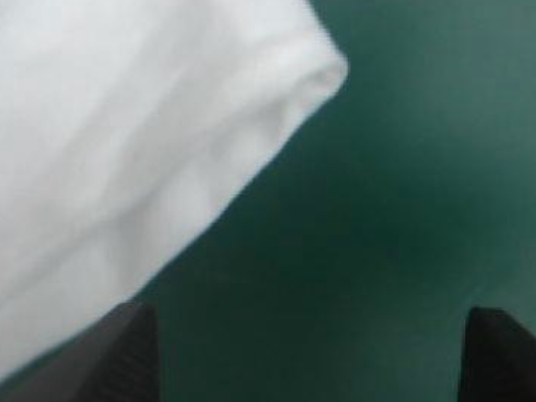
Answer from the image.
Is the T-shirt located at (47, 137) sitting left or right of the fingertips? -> left
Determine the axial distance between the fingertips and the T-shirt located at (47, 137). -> about 1.5 inches
